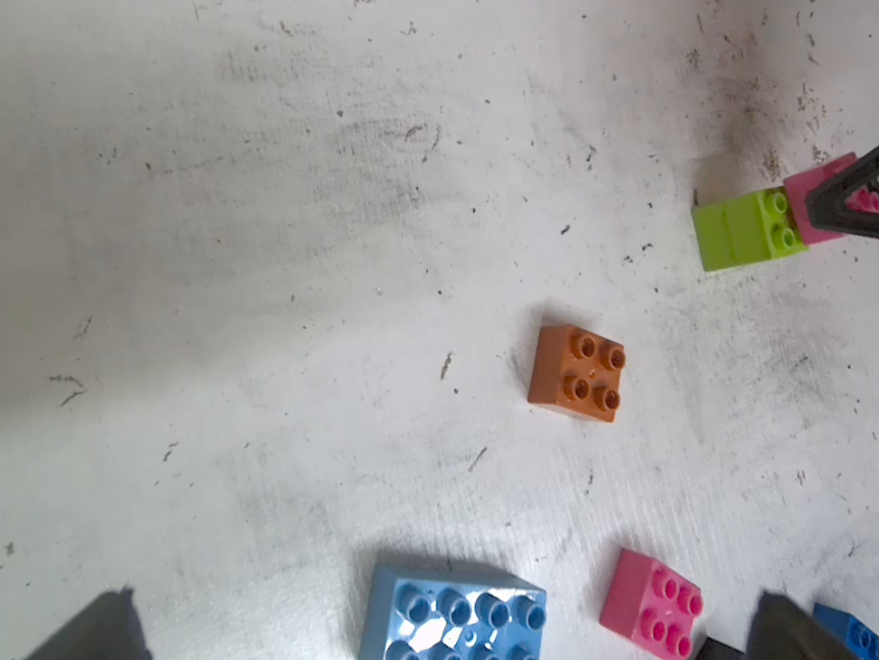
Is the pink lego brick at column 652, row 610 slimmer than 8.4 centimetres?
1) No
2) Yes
2
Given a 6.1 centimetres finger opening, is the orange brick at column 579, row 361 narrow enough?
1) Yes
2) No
1
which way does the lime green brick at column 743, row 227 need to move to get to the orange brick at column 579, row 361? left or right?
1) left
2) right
1
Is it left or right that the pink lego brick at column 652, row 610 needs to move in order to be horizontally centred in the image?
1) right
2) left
2
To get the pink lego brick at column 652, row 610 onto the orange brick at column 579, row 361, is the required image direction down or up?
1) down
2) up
2
